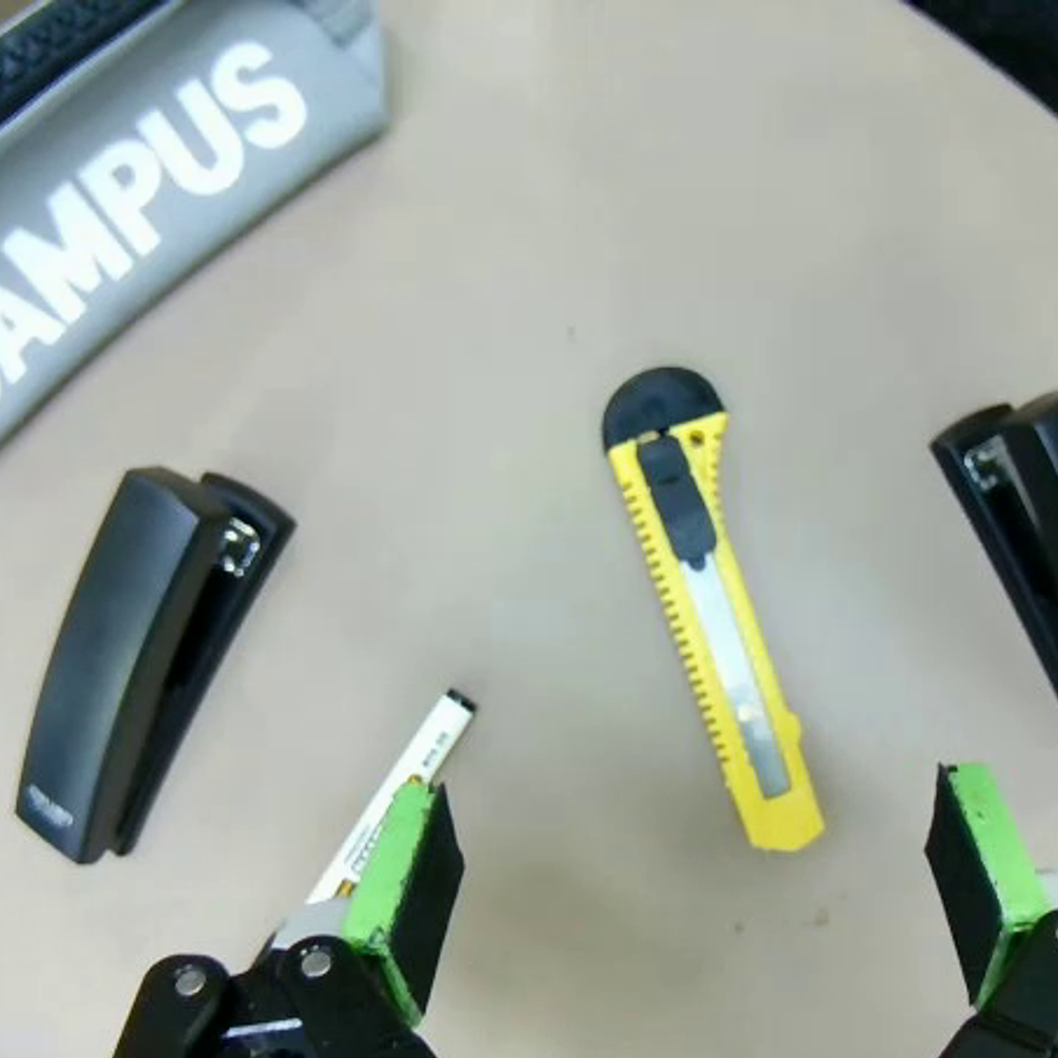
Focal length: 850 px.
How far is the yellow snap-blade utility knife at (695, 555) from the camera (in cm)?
24.9
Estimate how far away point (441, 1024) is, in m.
0.229
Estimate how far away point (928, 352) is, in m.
0.267
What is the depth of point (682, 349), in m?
0.257
